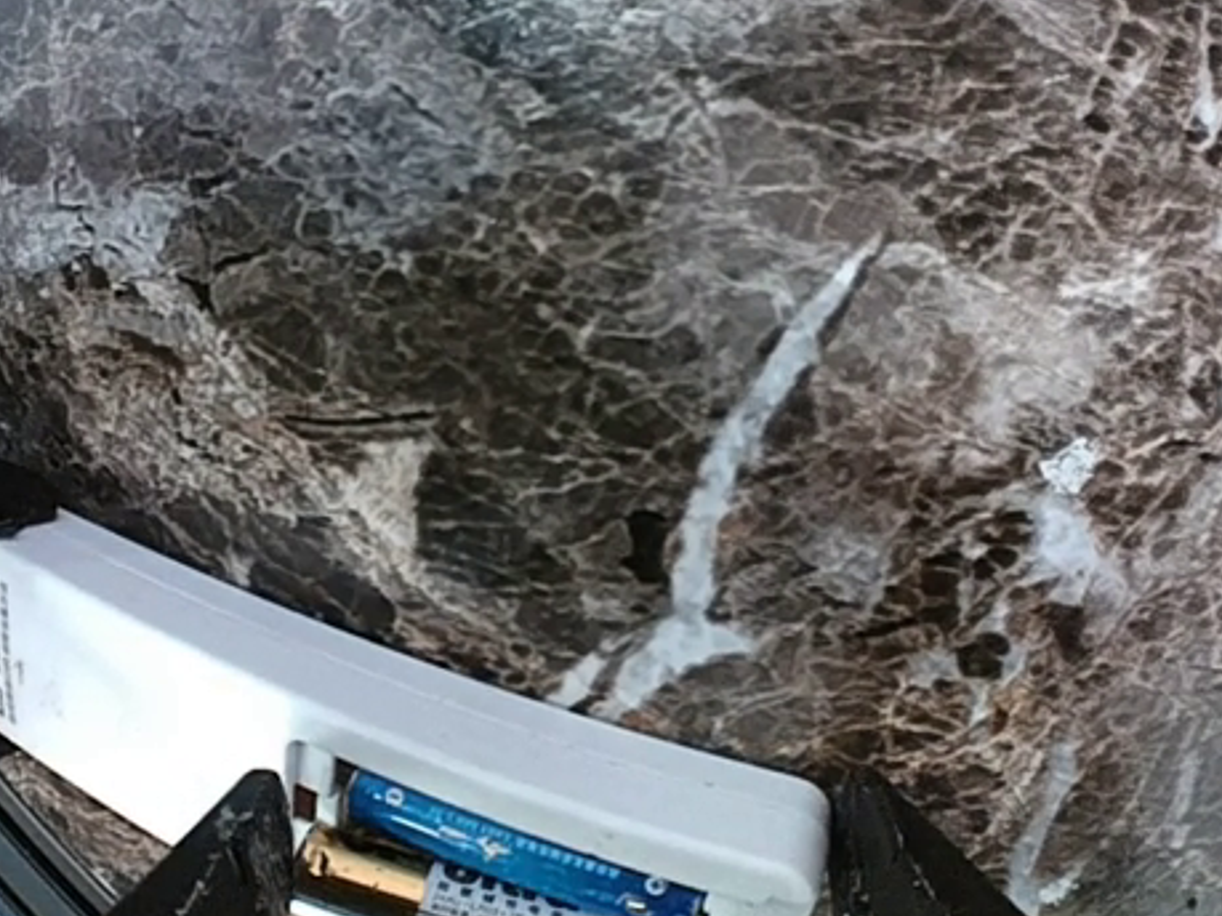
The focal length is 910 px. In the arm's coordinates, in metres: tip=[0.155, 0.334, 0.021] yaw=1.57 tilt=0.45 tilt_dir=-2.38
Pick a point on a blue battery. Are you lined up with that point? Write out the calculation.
Blue battery: pixel (384, 808)
Going straight down, the gripper lands at: (561, 818)
Error right in the image ≈ -0.019 m
Error up in the image ≈ 0.000 m
Image right, in the arm's axes = (cos(yaw), sin(yaw)) = (cos(1.57), sin(1.57)) = (0.001, 1.000)
Image up, in the arm's axes = (-sin(yaw), cos(yaw)) = (-1.000, 0.001)
Move = error right * image right + error up * image up = -0.019 * (0.001, 1.000) + 0.000 * (-1.000, 0.001) = (0.000, -0.019) m
Target = tip + move = (0.155, 0.334) + (0.000, -0.019) = (0.155, 0.315) m
Distance to move = sqrt(0.000^2 + (-0.019)^2) = 0.019 m
Lined up (within 0.02 m)? 0.019 < 0.02, so yes
